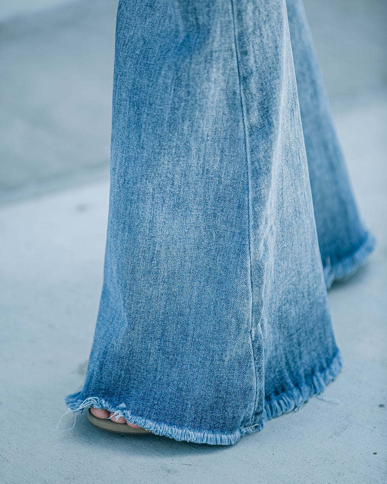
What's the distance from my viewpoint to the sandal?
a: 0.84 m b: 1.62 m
a
